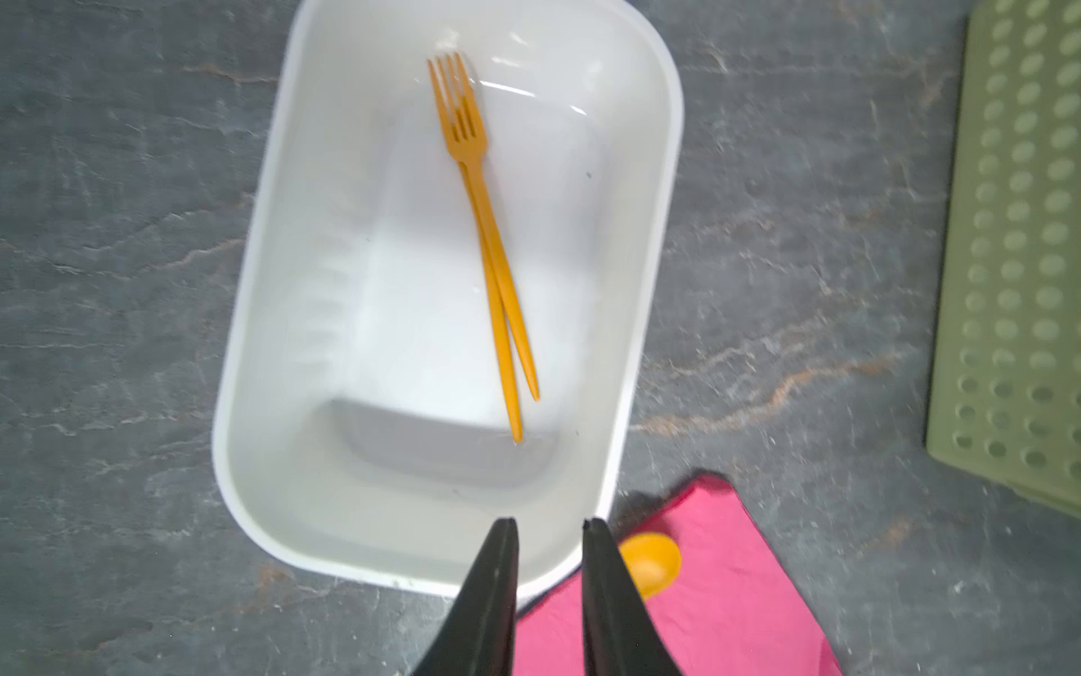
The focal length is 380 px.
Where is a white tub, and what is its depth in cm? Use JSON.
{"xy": [369, 463], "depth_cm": 21.7}
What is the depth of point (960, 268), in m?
0.226
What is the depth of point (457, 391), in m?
0.219
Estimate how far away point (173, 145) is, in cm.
21.1
